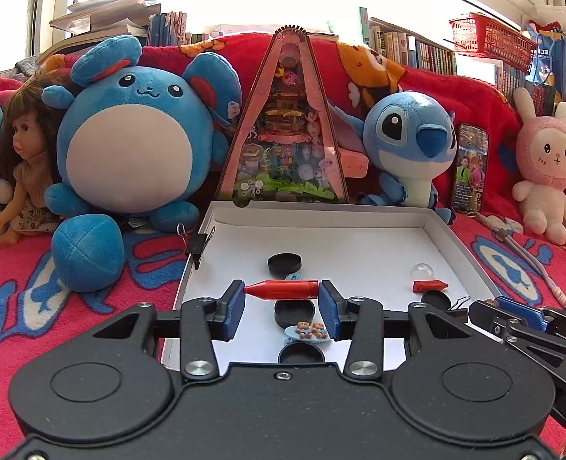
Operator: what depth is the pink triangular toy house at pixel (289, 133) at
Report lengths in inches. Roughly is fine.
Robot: 12 in
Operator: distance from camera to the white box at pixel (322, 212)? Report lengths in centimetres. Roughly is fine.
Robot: 34 cm
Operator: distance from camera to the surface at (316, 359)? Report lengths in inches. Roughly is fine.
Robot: 7 in
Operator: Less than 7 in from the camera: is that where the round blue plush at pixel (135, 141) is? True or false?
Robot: false
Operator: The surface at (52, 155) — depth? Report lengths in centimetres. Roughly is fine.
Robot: 26 cm
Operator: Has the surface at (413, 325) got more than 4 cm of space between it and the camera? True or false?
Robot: true
